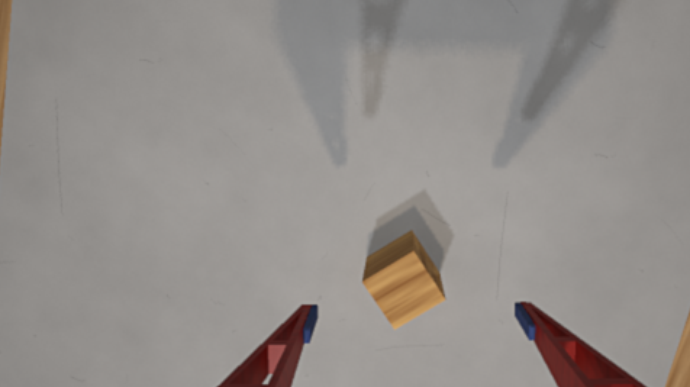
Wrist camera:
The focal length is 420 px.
Relative to the claw's center line in the wrist camera, how far up or down is the spot at pixel (80,86)? -> Up: 83 mm.
Should the end effector go left or right so it's aligned with the spot at pixel (41,352)? -> Left.
Is the fingertip distance to the block shorter than 100 mm? (Y/N) -> Y.
need to line the fingers up with the spot at pixel (80,86), which way, left or right? -> Left.
Determine the axial distance between the fingertips and the spot at pixel (80,86). -> 81 mm.
how far ahead of the gripper tips is the spot at pixel (41,352) along its axis -> 88 mm.
